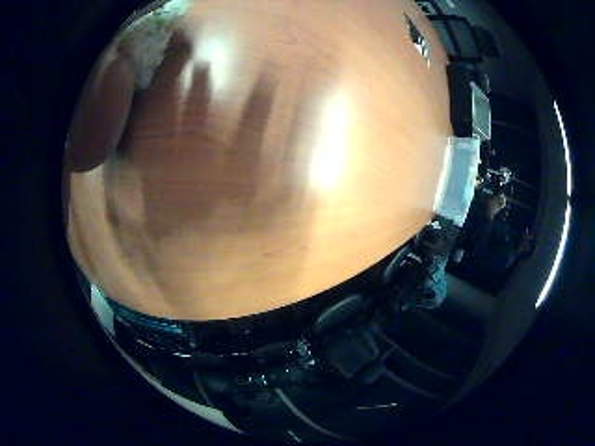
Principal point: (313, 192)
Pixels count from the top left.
### Is it more than 0.06 m from the camera to pixel <242, 220>?
Yes.

### How far is pixel <372, 220> to pixel <363, 264> in meters? Digits only.
0.128

### Does pixel <281, 264> fall at a range of less than 0.1 m from the camera?
No.

